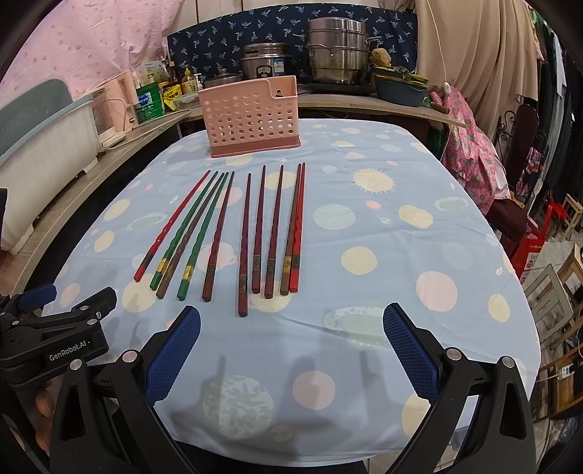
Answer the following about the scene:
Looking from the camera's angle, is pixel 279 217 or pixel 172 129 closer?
pixel 279 217

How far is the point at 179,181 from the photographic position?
362 millimetres

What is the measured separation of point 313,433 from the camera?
0.11 metres

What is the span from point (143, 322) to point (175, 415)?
3.86 inches

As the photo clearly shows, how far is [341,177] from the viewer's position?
32.2cm

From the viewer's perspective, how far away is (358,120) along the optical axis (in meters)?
0.56

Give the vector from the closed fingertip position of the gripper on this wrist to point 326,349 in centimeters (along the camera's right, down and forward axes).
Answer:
(2.4, 4.2, 2.7)

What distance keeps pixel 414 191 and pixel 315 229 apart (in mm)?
169

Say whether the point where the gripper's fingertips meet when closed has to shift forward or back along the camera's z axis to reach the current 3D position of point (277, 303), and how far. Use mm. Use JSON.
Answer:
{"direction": "forward", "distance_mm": 58}

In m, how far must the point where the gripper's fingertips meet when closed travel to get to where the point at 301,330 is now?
0.05

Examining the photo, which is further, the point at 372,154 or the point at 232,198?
the point at 372,154

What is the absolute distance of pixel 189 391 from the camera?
0.13m

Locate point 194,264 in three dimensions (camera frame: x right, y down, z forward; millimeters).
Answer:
(-104, 20, 221)

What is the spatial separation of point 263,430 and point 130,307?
0.587 ft

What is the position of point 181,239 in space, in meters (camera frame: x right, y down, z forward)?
(-0.138, -0.007, 0.255)

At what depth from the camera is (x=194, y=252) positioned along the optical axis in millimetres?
231

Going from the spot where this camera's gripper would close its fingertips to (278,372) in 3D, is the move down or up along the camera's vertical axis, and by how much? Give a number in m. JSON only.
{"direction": "down", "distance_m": 0.056}

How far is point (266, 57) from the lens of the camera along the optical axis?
73.3cm

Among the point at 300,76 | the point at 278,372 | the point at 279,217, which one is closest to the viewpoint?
the point at 278,372

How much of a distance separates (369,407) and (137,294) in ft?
0.79

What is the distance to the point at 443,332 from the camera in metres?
0.15

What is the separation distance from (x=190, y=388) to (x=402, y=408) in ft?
0.52

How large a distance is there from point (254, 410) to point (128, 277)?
208 mm

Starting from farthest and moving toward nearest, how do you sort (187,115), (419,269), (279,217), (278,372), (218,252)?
(187,115) > (279,217) > (218,252) > (419,269) > (278,372)

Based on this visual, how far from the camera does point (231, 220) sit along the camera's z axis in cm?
27.0

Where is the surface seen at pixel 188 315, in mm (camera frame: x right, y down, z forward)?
(-50, 34, 97)

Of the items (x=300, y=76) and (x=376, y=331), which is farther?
(x=300, y=76)
